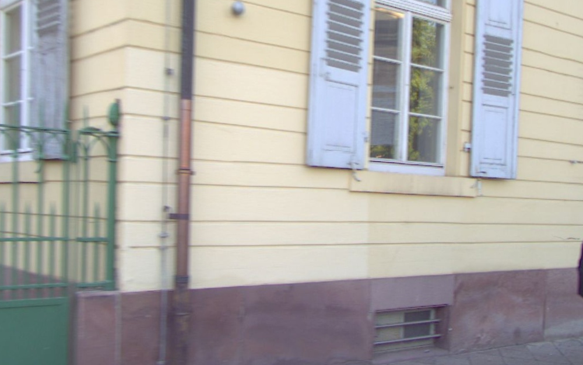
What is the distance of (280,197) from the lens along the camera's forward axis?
176 inches

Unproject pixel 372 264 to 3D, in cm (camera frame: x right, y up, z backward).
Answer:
(69, -68, -499)

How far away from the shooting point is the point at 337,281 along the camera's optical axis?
4.71 metres

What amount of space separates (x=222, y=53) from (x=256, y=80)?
12.8 inches

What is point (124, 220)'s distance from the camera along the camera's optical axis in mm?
3771

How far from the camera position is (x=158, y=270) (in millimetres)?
3888

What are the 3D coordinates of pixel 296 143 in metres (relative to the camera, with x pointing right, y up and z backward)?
(0.03, 0.29, -4.55)

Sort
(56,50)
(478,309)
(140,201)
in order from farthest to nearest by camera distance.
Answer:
(478,309)
(56,50)
(140,201)

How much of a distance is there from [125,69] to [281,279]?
6.10 feet

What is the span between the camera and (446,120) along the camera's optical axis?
5.68m

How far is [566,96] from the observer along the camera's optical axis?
6505mm

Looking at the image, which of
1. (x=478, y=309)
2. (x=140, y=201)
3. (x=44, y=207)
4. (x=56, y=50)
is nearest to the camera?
(x=140, y=201)

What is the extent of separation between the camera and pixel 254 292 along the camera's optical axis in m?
4.26

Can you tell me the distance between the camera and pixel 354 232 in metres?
4.89

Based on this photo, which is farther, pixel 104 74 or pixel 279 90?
pixel 279 90

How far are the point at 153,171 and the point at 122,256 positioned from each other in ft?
1.93

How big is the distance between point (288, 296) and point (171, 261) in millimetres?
1026

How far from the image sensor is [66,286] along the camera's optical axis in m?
4.00

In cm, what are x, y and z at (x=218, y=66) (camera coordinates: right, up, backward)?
(-53, 80, -416)

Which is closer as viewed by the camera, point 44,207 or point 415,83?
point 44,207

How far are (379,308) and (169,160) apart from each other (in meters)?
2.35

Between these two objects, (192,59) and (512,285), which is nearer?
(192,59)

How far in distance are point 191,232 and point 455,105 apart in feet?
9.55
